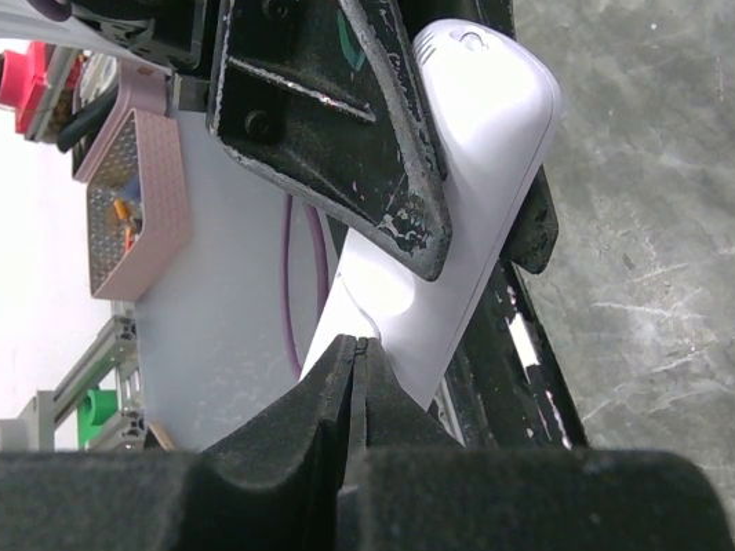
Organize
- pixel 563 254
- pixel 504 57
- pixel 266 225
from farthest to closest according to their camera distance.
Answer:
1. pixel 266 225
2. pixel 563 254
3. pixel 504 57

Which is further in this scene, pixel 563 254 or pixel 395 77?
pixel 563 254

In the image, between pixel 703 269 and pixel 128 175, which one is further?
pixel 128 175

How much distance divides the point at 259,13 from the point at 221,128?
3.1 centimetres

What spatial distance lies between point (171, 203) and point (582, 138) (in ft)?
1.54

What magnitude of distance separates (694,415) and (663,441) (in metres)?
0.02

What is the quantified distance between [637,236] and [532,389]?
0.10m

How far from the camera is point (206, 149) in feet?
2.11

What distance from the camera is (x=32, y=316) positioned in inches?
91.06

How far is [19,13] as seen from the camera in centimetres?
33.4

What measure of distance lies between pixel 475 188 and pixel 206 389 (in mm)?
510

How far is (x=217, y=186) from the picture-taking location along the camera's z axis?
61.4cm

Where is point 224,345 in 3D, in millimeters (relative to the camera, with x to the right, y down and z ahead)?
(-135, 65, 565)

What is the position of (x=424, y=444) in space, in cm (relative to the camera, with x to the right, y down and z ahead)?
(0.8, 2.3, 8.1)

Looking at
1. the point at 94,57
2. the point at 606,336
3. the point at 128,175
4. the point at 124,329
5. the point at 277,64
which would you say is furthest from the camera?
the point at 94,57

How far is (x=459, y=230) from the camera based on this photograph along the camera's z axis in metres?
0.13

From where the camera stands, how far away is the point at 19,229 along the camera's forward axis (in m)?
2.47

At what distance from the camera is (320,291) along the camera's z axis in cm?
45.7

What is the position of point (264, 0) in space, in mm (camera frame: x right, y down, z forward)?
(-26, -68, 147)

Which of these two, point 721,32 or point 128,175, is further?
point 128,175

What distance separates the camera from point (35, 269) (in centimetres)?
240.4

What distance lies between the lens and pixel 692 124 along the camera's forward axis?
0.27 metres
